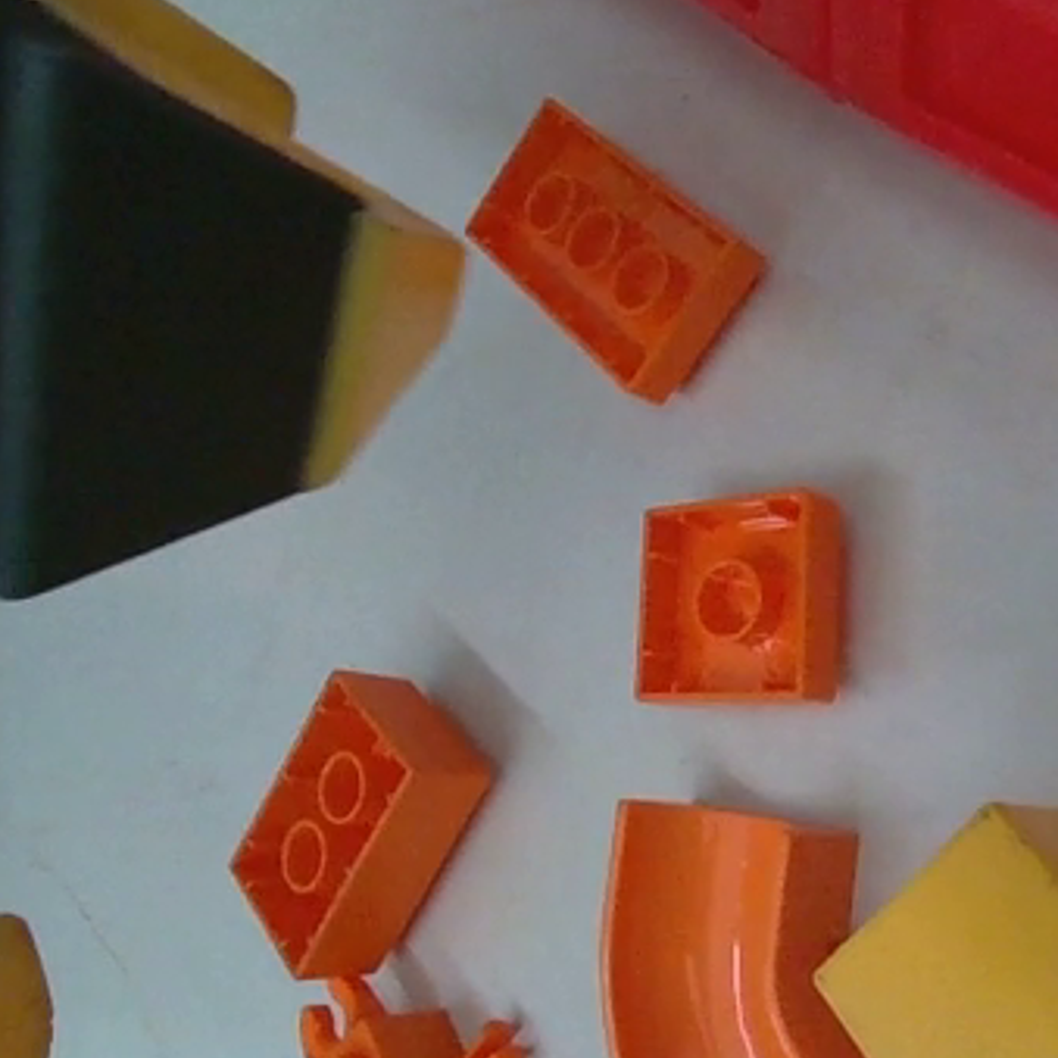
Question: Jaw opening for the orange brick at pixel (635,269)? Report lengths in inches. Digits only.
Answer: 1.2

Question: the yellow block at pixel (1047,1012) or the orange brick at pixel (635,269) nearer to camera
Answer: yellow block

